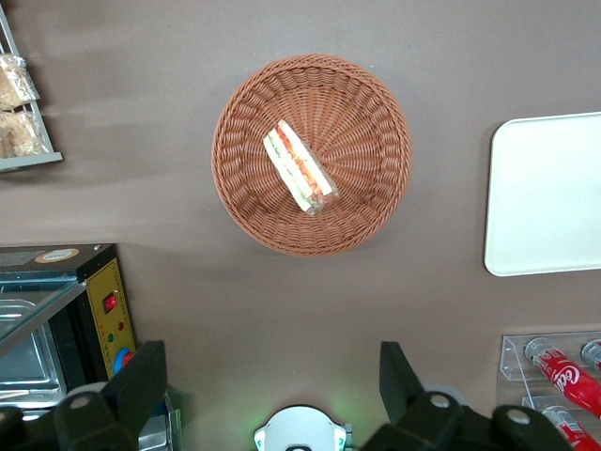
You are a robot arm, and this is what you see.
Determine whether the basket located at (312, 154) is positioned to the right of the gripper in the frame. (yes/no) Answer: yes
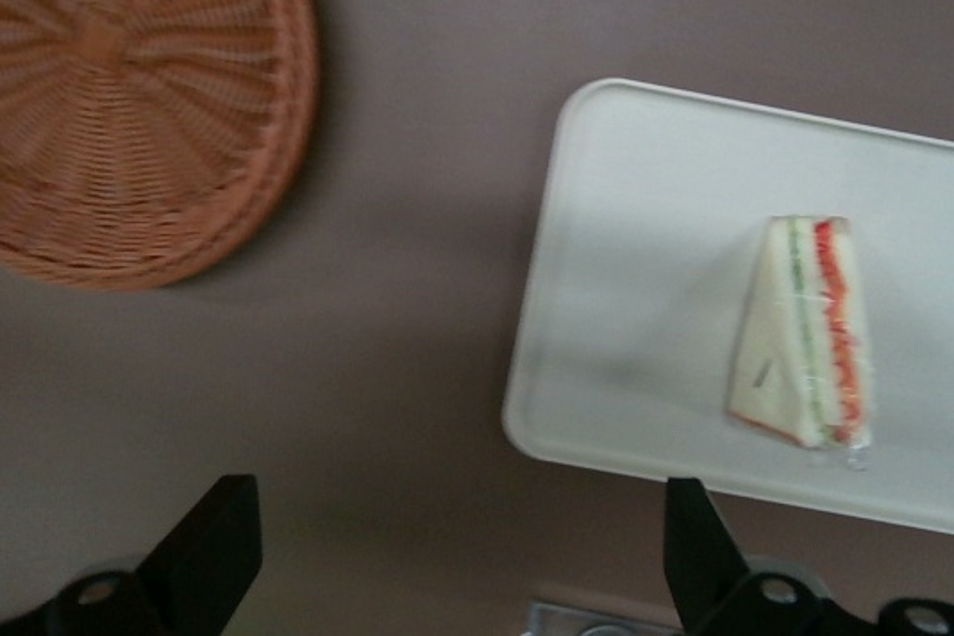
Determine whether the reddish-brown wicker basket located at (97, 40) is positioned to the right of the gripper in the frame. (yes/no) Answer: no
